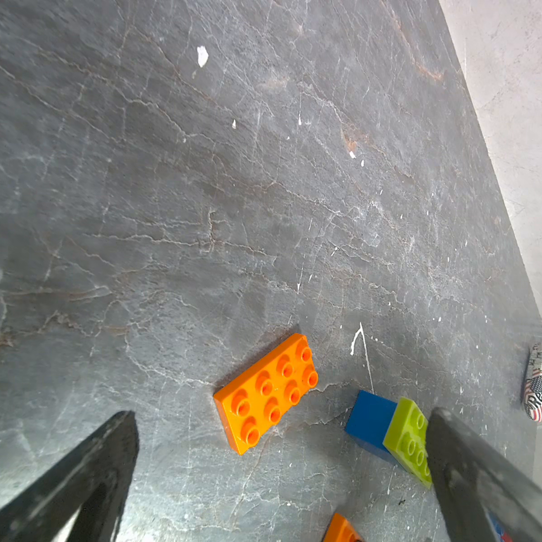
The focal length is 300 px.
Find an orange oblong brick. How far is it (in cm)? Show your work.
Position in the image: (259, 396)
Opposite edges: (224, 427), (312, 360)
Apparent size = sqrt((312 - 224)^2 + (427 - 360)^2) = 111 px
Physical size ≈ 6.4 cm
Depth = focal length * physical size / apparent size = 300 * 6.4 / 111 = 17.3 cm
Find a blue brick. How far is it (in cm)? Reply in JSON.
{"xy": [371, 416], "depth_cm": 22.2}
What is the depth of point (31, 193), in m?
0.11
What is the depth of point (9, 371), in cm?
10.5
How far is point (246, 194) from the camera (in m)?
0.17
